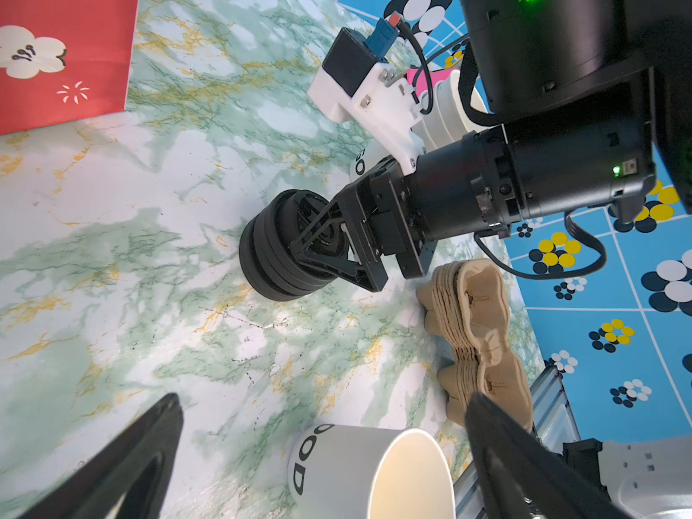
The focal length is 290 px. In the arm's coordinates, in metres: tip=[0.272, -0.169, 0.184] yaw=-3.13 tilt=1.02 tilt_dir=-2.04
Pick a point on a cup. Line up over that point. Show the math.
Cup: pixel (360, 472)
Spot straight below the gripper: (182, 386)
Error right in the picture ≈ 0.090 m
Error up in the picture ≈ -0.046 m
Picture right, in the arm's axes = (cos(yaw), sin(yaw)) = (cos(-3.13), sin(-3.13)) = (-1.000, -0.012)
Picture up, in the arm's axes = (-sin(yaw), cos(yaw)) = (0.012, -1.000)
Move = error right × picture right + error up × picture up = 0.090 × (-1.000, -0.012) + (-0.046) × (0.012, -1.000) = (-0.091, 0.045) m
Goal = tip + move = (0.272, -0.169) + (-0.091, 0.045) = (0.181, -0.124) m
Length of the move = √((-0.091)² + 0.045²) = 0.102 m
Already lined up (within 0.02 m)? 0.102 ≥ 0.02, so no
